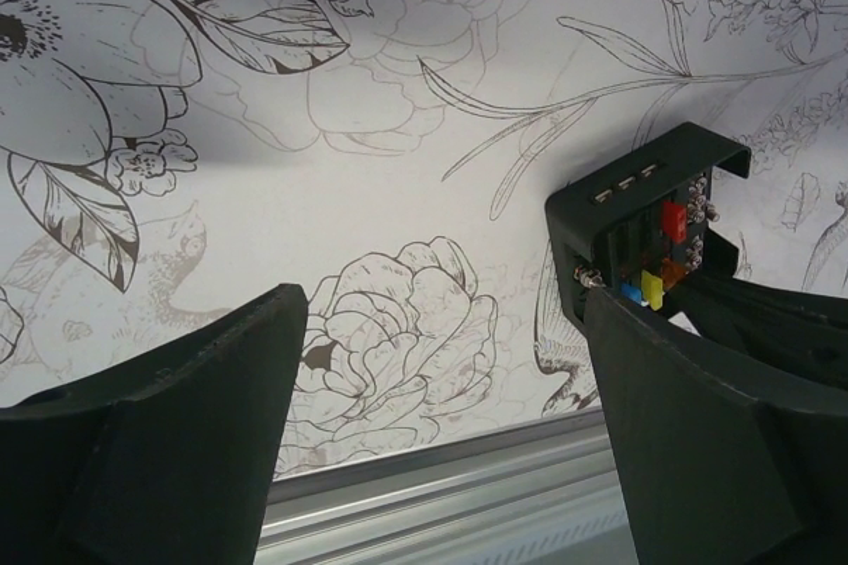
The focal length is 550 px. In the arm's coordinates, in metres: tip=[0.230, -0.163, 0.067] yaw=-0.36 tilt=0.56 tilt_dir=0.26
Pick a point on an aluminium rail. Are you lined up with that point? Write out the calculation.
Aluminium rail: at (463, 486)
Going straight down, the gripper lands at: (351, 194)
Gap right in the picture ≈ 0.049 m
Gap up in the picture ≈ -0.216 m
Picture right, in the arm's axes = (cos(yaw), sin(yaw)) = (cos(-0.36), sin(-0.36)) = (0.936, -0.352)
Picture up, in the arm's axes = (-sin(yaw), cos(yaw)) = (0.352, 0.936)
Move = gap right * picture right + gap up * picture up = 0.049 * (0.936, -0.352) + (-0.216) * (0.352, 0.936) = (-0.030, -0.219) m
Target = tip + move = (0.230, -0.163) + (-0.030, -0.219) = (0.200, -0.382) m
Distance to move = sqrt((-0.030)^2 + (-0.219)^2) = 0.221 m
Lined up (within 0.02 m)? 0.221 >= 0.02, so no
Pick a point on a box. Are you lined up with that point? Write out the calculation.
Box: at (639, 222)
Going straight down, the gripper lands at: (351, 194)
Gap right in the picture ≈ 0.120 m
Gap up in the picture ≈ -0.032 m
Picture right, in the arm's axes = (cos(yaw), sin(yaw)) = (cos(-0.36), sin(-0.36)) = (0.936, -0.352)
Picture up, in the arm's axes = (-sin(yaw), cos(yaw)) = (0.352, 0.936)
Move = gap right * picture right + gap up * picture up = 0.120 * (0.936, -0.352) + (-0.032) * (0.352, 0.936) = (0.101, -0.072) m
Target = tip + move = (0.230, -0.163) + (0.101, -0.072) = (0.331, -0.235) m
Distance to move = sqrt(0.101^2 + (-0.072)^2) = 0.124 m
Lined up (within 0.02 m)? 0.124 >= 0.02, so no
